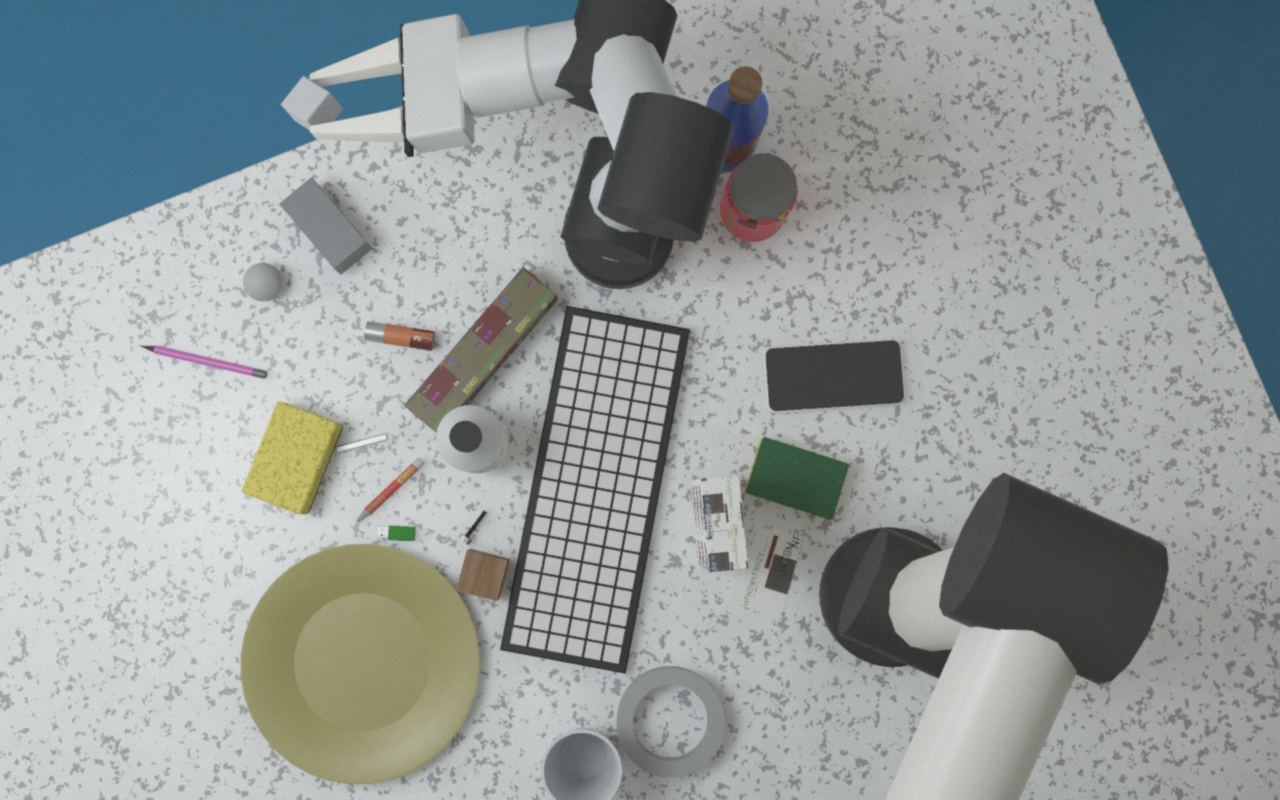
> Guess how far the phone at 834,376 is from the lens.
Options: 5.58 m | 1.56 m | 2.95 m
1.56 m
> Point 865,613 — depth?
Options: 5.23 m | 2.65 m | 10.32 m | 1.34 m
1.34 m
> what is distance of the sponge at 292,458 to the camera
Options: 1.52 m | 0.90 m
1.52 m
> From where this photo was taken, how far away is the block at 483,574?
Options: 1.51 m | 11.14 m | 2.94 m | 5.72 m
1.51 m
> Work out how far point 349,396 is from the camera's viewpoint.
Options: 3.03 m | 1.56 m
1.56 m
